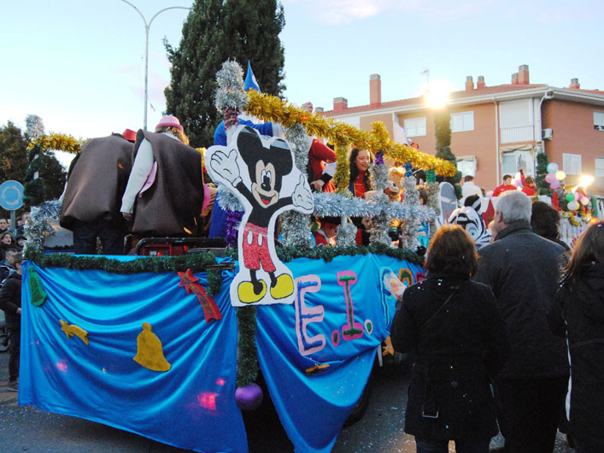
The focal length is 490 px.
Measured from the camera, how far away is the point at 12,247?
9.35 m

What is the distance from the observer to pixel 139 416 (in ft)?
12.4

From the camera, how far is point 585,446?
2103 millimetres

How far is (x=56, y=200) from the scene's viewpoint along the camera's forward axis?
5341 millimetres

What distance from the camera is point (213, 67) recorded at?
13.9m

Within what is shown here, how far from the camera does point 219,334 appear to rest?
11.0 ft

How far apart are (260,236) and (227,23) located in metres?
12.3

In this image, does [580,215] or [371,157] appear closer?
[371,157]

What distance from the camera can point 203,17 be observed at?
14274 mm

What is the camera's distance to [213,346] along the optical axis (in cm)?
335

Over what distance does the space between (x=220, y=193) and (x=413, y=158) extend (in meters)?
2.94

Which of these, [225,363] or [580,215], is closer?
[225,363]

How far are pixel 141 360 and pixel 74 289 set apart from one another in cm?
114

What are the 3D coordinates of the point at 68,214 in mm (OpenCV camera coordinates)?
(-2129, -105, 4428)

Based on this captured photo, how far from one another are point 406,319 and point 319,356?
144cm

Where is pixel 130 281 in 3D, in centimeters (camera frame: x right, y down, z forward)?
(-140, 45, 396)

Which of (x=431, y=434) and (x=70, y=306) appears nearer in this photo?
(x=431, y=434)

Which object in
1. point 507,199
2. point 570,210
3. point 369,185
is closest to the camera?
point 507,199

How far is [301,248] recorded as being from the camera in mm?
3883

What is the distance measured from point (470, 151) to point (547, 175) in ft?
51.4

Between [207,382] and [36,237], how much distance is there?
2.74 metres

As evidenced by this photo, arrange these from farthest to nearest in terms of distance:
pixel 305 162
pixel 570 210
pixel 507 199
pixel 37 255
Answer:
pixel 570 210
pixel 37 255
pixel 305 162
pixel 507 199

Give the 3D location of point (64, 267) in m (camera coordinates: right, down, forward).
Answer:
(-2.22, 0.38, 4.53)
